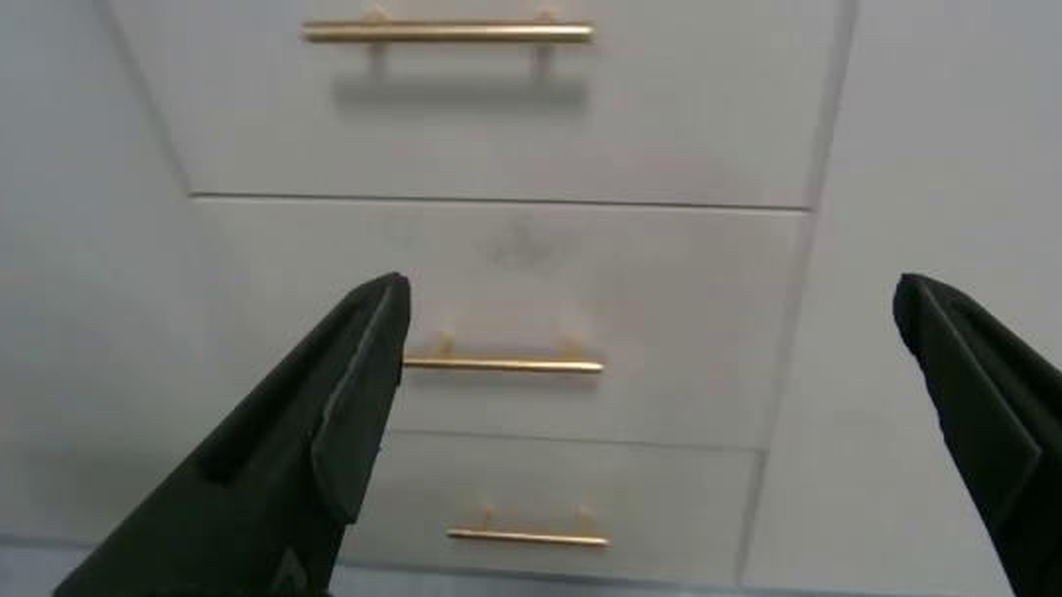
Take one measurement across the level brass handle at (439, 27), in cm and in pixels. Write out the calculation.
Real span ≈ 15.9 cm
Opposite edges: (304, 27), (594, 29)
Span in pixels = √((594 - 304)² + (29 - 27)²) = 290 px
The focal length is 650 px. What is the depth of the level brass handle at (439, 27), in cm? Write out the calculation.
Distance from the camera = focal length · real span / span in pixels = 650 · 15.9 / 290 = 35.6 cm
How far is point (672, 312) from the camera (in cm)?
50.3
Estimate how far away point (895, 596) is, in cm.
75.1
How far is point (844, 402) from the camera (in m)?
0.566
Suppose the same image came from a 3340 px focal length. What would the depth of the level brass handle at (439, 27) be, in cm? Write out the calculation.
Distance from the camera = focal length · real span / span in pixels = 3340 · 15.9 / 290 = 183.1 cm
